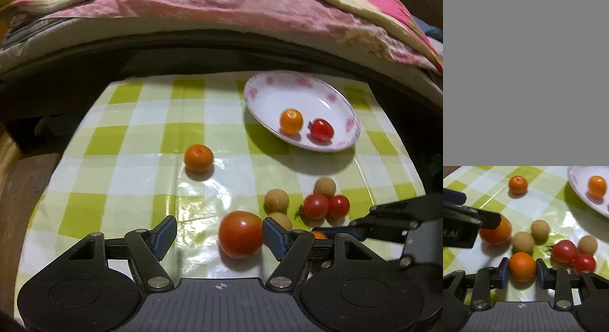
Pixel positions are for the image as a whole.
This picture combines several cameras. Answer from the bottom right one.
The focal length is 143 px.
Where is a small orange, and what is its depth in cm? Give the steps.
Pixel: (522, 266)
Edge pixels: (518, 252), (527, 281)
Span in the image = √((527 - 518)² + (281 - 252)²) = 30 px
Real span ≈ 2.9 cm
Depth = focal length · real span / span in the image = 143 · 2.9 / 30 = 13.8 cm
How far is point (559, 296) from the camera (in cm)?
6.4
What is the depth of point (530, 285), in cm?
15.5
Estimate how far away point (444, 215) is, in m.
0.074
